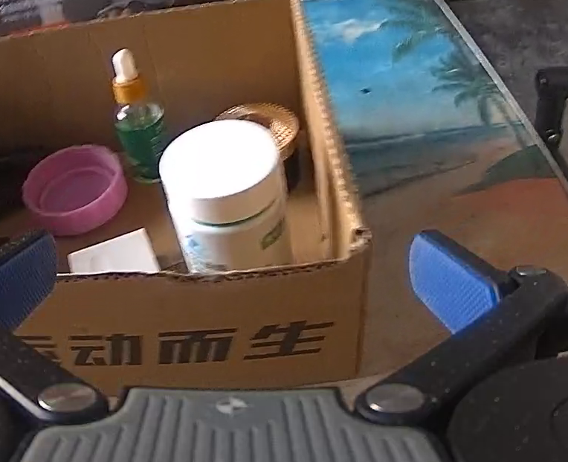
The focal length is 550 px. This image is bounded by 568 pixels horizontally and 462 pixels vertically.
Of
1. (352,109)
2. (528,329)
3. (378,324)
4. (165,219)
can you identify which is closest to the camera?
(528,329)

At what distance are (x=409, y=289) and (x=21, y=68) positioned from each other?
0.31 m

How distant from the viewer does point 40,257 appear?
113mm

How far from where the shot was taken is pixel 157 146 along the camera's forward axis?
377 millimetres

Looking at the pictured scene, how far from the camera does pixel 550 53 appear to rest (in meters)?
1.32

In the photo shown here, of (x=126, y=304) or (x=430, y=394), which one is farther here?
(x=126, y=304)

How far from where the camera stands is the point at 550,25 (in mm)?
1423

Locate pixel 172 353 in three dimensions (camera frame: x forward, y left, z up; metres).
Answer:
(0.245, 0.048, -0.056)

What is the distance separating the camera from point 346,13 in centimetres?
56.0

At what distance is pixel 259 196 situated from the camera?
23.4cm

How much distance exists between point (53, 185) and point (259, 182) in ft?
0.73

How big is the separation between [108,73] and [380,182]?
0.21 meters

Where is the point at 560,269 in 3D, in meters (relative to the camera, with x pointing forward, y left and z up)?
(0.317, -0.171, -0.032)

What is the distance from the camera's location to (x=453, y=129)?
16.34 inches

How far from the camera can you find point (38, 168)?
14.96 inches

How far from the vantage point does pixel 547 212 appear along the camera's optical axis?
0.35m

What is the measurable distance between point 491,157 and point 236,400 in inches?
14.67

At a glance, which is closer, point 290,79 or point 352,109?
point 290,79

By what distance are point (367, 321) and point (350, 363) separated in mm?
47

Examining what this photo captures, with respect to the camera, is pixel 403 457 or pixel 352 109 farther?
pixel 352 109

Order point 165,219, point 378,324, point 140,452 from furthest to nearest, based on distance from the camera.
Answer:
point 165,219 → point 378,324 → point 140,452

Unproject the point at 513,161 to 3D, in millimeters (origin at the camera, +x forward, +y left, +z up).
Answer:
(385, -169, 44)

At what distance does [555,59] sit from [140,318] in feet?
4.64
